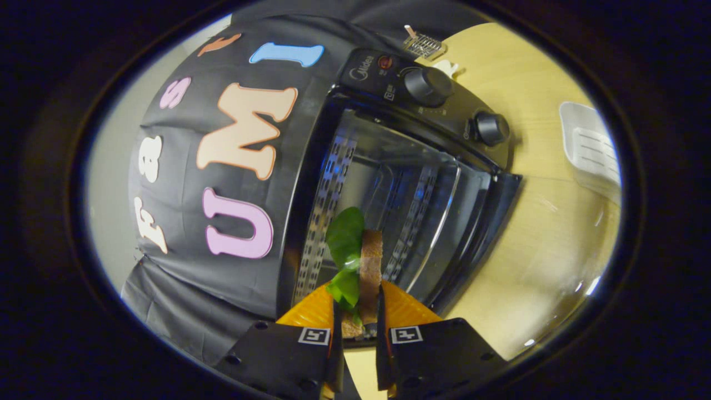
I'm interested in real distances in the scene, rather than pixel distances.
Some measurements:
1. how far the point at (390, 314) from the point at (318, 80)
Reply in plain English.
Somewhere around 26.8 in.
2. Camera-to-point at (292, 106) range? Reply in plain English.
The point at (292, 106) sits about 18.2 in away.
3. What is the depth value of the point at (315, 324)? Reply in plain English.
The point at (315, 324) sits about 2.9 in away.
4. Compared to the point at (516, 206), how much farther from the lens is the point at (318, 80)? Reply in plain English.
The point at (318, 80) is 12.4 in farther back.
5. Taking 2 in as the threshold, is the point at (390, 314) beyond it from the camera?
yes
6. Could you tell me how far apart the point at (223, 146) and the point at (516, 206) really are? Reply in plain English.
That's roughly 28.0 in.
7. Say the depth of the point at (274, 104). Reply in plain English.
Depth: 17.4 in.
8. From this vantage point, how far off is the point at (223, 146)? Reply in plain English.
Its depth is about 17.2 in.
